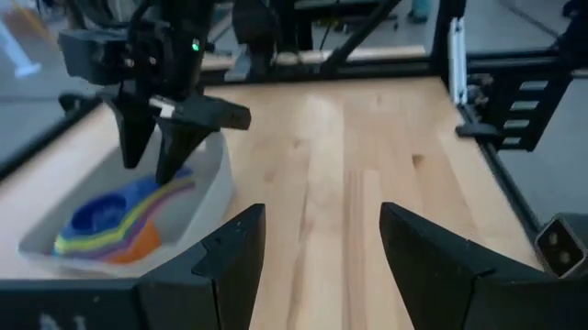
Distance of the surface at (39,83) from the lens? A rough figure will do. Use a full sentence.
From the viewpoint of this photo, the surface at (39,83) is 347 centimeters away.

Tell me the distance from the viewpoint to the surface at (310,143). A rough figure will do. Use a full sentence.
The surface at (310,143) lies at roughly 46 centimeters from the camera.

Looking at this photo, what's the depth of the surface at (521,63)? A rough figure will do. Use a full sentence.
From where the picture was taken, the surface at (521,63) is about 55 centimeters away.

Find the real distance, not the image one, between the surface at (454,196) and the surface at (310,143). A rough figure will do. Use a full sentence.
Going straight from the surface at (454,196) to the surface at (310,143) covers 21 centimeters.

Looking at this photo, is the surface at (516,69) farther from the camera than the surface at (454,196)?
Yes.

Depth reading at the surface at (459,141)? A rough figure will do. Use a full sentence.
The camera is separated from the surface at (459,141) by 42 centimeters.

